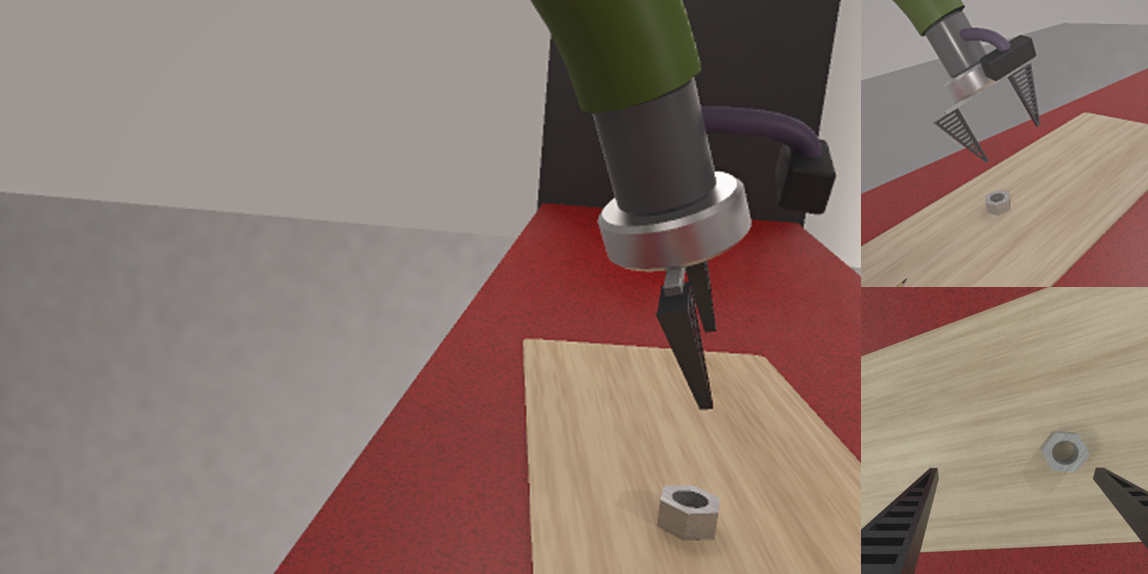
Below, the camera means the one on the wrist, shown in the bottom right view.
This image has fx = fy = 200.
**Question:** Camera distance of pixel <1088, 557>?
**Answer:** 20.0 centimetres

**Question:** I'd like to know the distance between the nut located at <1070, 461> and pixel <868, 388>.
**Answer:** 22.1 centimetres

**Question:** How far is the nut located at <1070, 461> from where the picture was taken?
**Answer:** 17.9 centimetres

